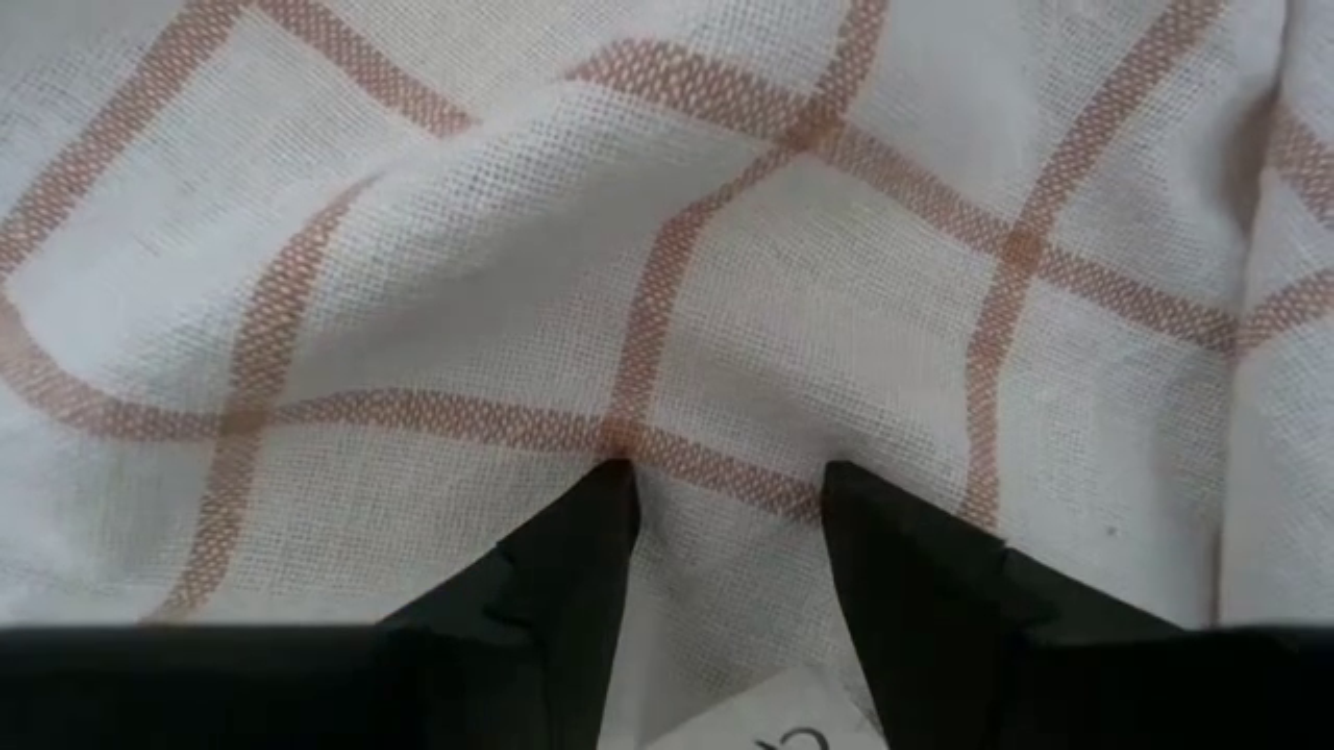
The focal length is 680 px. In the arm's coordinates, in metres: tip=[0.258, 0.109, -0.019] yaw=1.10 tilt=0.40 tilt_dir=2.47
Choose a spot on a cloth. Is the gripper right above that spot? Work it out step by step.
Cloth: at (442, 248)
Spot straight below the gripper: (735, 500)
Error right in the image ≈ -0.042 m
Error up in the image ≈ 0.037 m
Image right, in the arm's axes = (cos(yaw), sin(yaw)) = (cos(1.10), sin(1.10)) = (0.454, 0.891)
Image up, in the arm's axes = (-sin(yaw), cos(yaw)) = (-0.891, 0.454)
Move = error right × image right + error up × image up = -0.042 × (0.454, 0.891) + 0.037 × (-0.891, 0.454) = (-0.052, -0.021) m
Goal = tip + move = (0.258, 0.109) + (-0.052, -0.021) = (0.206, 0.088) m
Length of the move = √((-0.052)² + (-0.021)²) = 0.056 m
Lined up (within 0.02 m)? 0.056 ≥ 0.02, so no
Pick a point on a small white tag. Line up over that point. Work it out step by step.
Small white tag: at (795, 715)
Spot straight below the gripper: (735, 500)
Error right in the image ≈ 0.008 m
Error up in the image ≈ -0.034 m
Image right, in the arm's axes = (cos(yaw), sin(yaw)) = (cos(1.10), sin(1.10)) = (0.454, 0.891)
Image up, in the arm's axes = (-sin(yaw), cos(yaw)) = (-0.891, 0.454)
Move = error right × image right + error up × image up = 0.008 × (0.454, 0.891) + (-0.034) × (-0.891, 0.454) = (0.034, -0.008) m
Goal = tip + move = (0.258, 0.109) + (0.034, -0.008) = (0.292, 0.101) m
Length of the move = √(0.034² + (-0.008)²) = 0.035 m
Lined up already (within 0.02 m)? 0.035 ≥ 0.02, so no
